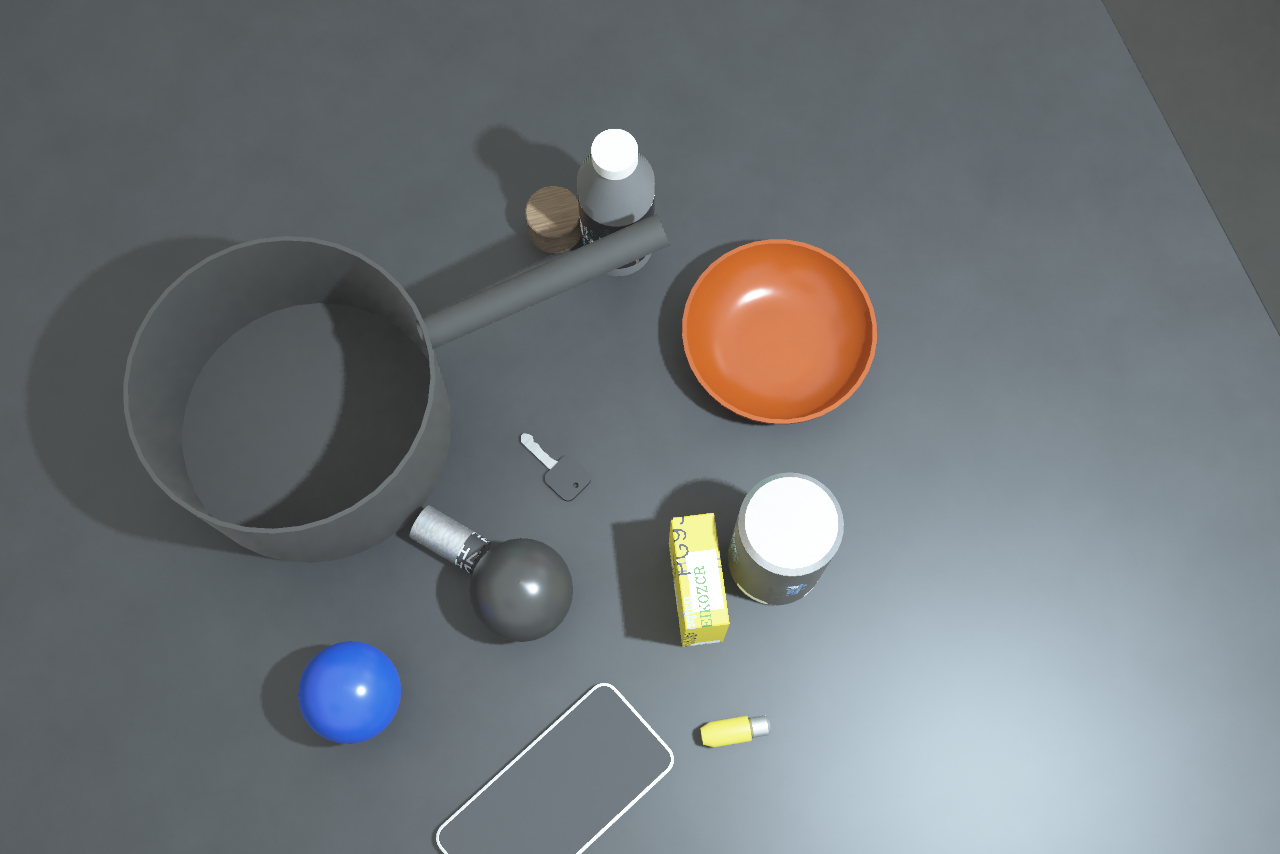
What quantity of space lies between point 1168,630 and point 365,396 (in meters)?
0.585

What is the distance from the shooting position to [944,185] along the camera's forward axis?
3.777 ft

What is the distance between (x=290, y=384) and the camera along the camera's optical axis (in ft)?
3.624

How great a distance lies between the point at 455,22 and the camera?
1.188m

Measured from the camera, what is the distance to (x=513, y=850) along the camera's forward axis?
1.014 meters

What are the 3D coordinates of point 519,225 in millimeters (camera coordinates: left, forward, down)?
(89, 1142, -149)

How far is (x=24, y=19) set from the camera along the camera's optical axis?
118.9cm

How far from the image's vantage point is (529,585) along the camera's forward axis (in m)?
1.001

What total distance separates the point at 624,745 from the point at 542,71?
510 mm

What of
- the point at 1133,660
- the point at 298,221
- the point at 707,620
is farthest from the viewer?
the point at 298,221

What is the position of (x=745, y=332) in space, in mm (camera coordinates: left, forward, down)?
(-76, 1116, -68)

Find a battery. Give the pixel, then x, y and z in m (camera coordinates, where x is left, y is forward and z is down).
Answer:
[449,538], at (0.130, 1.052, 0.076)

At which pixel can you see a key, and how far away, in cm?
(560, 471), 108.8 cm

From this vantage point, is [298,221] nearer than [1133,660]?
No

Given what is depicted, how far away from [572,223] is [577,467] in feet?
0.578

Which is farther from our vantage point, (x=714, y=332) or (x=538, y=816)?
(x=714, y=332)

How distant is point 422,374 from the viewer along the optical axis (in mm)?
1107

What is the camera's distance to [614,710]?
103.8cm
